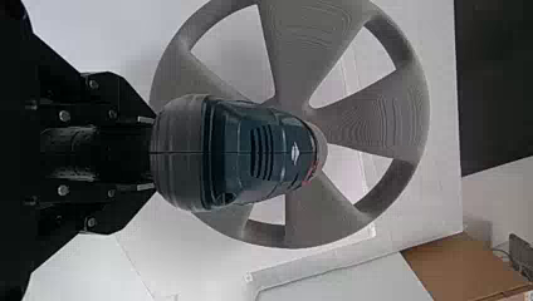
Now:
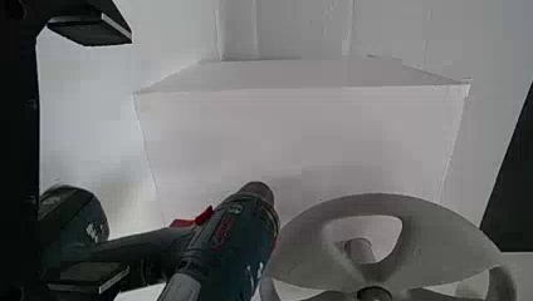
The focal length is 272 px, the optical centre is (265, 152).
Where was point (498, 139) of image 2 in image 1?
[443, 45]
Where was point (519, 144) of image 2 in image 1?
[466, 46]
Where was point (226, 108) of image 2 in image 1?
out of view
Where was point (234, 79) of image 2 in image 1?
out of view
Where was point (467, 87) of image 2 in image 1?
out of view
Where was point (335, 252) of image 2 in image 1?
[208, 75]
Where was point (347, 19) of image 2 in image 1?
out of view
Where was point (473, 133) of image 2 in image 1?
[416, 45]
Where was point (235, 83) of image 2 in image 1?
out of view
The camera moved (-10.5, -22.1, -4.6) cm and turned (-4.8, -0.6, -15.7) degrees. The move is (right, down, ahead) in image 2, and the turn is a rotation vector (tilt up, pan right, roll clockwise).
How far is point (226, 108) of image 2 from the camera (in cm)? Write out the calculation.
In image 1: out of view, so can't triangulate
Depth ≈ 33.6 cm
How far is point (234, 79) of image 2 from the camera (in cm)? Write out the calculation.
In image 1: out of view, so can't triangulate
Depth ≈ 39.4 cm
